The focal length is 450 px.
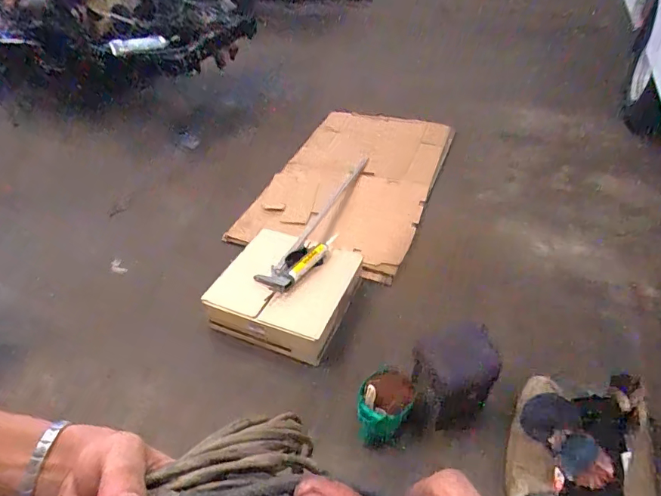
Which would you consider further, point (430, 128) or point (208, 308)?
point (430, 128)

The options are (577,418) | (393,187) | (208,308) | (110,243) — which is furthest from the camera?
(393,187)

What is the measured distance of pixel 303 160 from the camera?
2679 millimetres

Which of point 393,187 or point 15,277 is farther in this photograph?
point 393,187

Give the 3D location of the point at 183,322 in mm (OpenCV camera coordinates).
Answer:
(-592, 299, 1805)

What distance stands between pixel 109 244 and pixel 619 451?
2.017 meters

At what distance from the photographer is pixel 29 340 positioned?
175.9 cm

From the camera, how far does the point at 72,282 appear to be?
1879mm

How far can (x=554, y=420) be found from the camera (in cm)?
137.3

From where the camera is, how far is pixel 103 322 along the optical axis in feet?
6.023

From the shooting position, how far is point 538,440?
1355 mm

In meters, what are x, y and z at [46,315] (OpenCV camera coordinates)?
(-1.140, 0.271, 1.803)

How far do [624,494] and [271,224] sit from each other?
68.07 inches

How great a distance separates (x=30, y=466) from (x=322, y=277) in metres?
1.448

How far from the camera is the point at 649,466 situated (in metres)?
1.238

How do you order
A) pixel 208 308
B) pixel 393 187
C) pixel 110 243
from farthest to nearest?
pixel 393 187 → pixel 110 243 → pixel 208 308

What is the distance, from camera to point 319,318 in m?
1.656

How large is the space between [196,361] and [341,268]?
2.254ft

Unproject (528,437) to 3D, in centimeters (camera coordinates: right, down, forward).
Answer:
(60.1, 57.5, 136.6)

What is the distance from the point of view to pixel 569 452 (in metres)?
1.315

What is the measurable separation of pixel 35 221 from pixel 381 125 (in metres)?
1.873

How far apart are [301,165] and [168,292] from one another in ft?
3.829

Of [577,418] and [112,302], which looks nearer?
[577,418]
